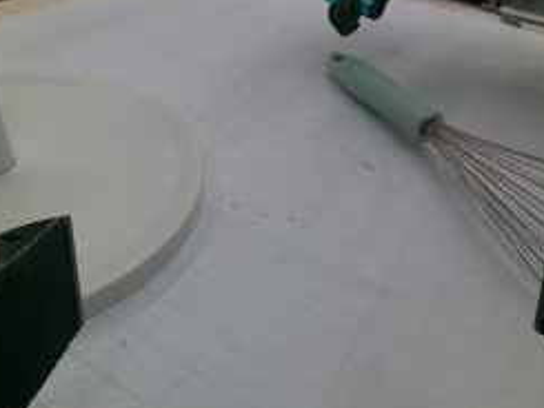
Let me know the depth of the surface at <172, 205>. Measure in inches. Roughly 9.1 inches from the viewpoint.
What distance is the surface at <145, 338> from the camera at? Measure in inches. 7.2 inches or so.
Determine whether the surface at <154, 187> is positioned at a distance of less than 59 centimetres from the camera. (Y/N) Y
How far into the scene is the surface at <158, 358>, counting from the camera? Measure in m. 0.177 metres.
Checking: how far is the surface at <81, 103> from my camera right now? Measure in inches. It's 11.7 inches away.
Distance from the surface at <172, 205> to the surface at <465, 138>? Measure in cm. About 20.2 centimetres.
